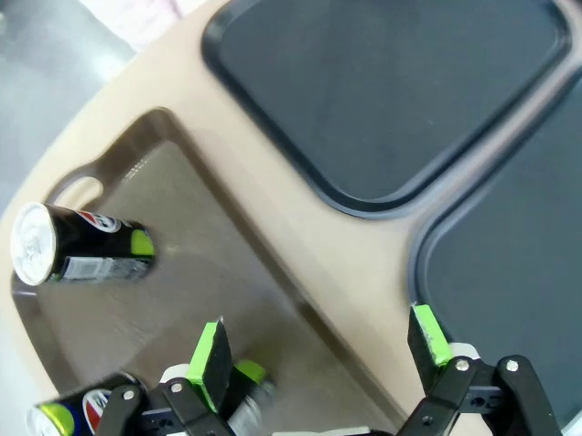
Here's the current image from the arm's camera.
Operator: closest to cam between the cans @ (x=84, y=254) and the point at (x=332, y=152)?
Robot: The cans @ (x=84, y=254).
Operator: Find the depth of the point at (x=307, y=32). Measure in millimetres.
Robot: 273 millimetres.
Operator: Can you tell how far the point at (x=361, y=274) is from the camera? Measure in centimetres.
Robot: 24.6 centimetres.
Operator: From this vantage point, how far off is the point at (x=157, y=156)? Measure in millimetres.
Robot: 282 millimetres.
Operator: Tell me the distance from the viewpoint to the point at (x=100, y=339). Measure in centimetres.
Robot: 27.5 centimetres.
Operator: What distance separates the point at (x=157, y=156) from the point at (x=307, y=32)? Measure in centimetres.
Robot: 17.8 centimetres.
